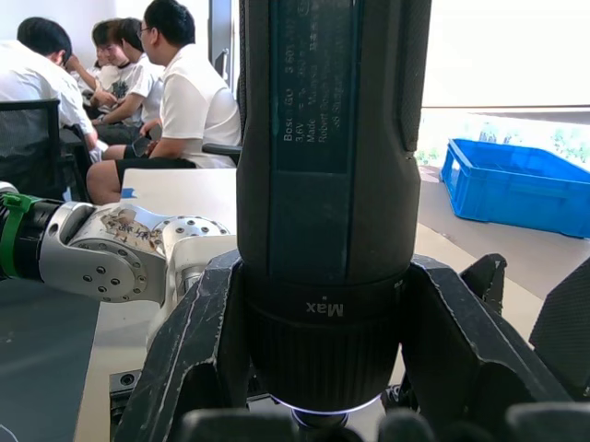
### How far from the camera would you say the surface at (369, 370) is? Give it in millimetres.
Depth: 78 millimetres.

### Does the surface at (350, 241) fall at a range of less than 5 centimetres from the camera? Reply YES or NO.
NO

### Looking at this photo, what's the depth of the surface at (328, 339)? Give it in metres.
About 0.072 metres from the camera.

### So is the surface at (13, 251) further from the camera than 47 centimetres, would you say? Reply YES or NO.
NO

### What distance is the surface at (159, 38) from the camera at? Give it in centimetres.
The depth is 137.2 centimetres.

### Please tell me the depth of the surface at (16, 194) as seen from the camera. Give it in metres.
I'd estimate 0.240 metres.

